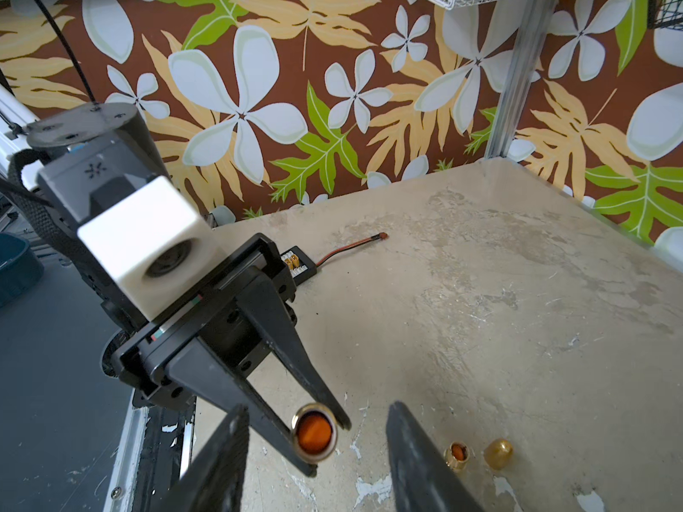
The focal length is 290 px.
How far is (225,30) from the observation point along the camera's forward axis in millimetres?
450

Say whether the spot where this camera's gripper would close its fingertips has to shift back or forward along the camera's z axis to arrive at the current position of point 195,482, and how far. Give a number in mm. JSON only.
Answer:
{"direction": "back", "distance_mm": 34}

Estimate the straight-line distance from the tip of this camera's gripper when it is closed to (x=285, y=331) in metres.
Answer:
0.056

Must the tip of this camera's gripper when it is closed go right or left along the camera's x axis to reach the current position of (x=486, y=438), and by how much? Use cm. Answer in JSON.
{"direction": "right", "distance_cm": 16.1}

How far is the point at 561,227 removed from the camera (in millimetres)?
547

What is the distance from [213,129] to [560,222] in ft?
2.171

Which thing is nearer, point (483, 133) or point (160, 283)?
point (160, 283)

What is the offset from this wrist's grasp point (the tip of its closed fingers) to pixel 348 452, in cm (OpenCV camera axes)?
(1.4, 14.9, 22.2)

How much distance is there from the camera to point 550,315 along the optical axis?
423 mm

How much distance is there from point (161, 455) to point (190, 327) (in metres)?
0.288

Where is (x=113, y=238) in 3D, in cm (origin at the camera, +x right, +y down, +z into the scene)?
(-6.8, -0.5, 7.9)

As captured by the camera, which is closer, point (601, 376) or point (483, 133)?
point (601, 376)

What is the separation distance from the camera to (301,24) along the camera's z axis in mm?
482

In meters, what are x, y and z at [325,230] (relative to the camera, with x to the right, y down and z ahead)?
(-0.035, -0.048, 0.584)

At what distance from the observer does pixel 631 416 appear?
33.4 centimetres

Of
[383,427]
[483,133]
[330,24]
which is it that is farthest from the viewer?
[483,133]

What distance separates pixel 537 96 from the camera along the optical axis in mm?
661

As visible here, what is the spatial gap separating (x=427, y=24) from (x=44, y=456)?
849mm

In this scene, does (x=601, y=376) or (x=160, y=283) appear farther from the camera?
(x=601, y=376)

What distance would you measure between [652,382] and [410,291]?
27.6cm

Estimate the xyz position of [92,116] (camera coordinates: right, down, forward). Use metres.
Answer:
(-0.149, -0.078, 0.158)

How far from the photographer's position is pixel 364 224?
0.590 m

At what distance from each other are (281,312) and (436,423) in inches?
10.77

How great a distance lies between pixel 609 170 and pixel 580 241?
0.508ft

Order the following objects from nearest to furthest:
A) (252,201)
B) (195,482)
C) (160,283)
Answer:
(195,482) → (160,283) → (252,201)

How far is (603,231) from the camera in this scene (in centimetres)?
53.4

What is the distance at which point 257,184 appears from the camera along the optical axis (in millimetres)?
640
